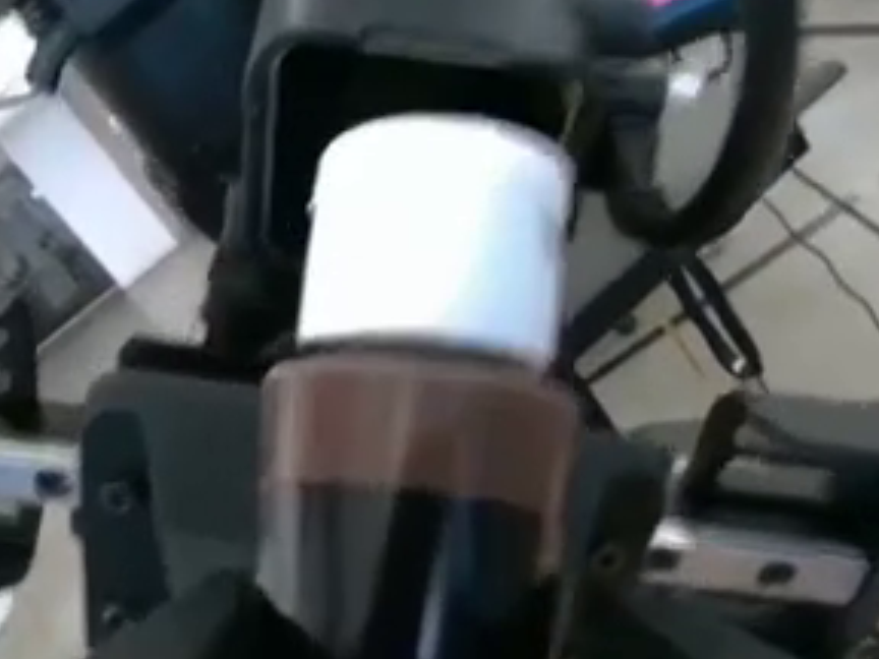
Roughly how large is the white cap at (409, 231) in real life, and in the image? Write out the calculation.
True span ≈ 2.5 cm
Opposite edges: (311, 222), (560, 247)
Apparent span = √((560 - 311)² + (247 - 222)²) = 250 px
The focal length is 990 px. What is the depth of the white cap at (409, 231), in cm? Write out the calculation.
Depth = focal length · true span / apparent span = 990 · 2.5 / 250 = 9.9 cm
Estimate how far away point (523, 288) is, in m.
0.096
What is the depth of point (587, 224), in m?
0.919
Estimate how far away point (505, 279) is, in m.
0.095
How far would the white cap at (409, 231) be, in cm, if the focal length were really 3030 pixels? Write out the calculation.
Depth = focal length · true span / apparent span = 3030 · 2.5 / 250 = 30.3 cm
